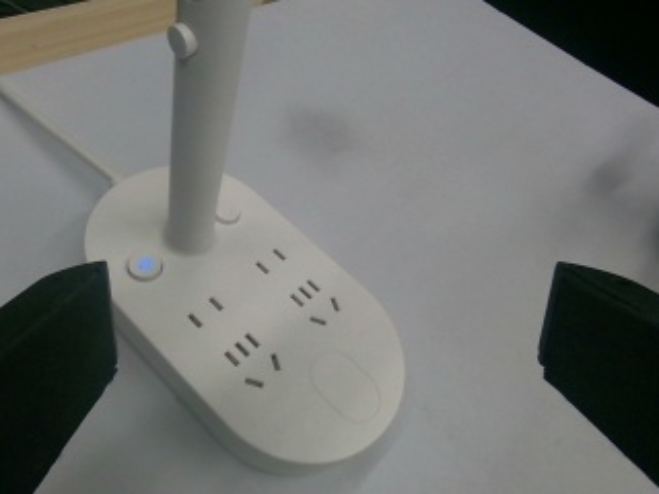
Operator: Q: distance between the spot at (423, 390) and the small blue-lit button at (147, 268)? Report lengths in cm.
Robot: 15.7 centimetres
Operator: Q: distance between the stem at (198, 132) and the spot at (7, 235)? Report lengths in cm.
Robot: 14.4 centimetres
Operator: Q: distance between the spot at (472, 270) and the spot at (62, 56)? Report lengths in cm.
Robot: 34.4 centimetres
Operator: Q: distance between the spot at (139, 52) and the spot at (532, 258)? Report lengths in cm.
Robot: 33.1 centimetres
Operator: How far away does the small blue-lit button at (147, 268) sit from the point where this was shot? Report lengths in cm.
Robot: 19.9 centimetres
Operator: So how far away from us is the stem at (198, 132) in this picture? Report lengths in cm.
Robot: 15.5 centimetres
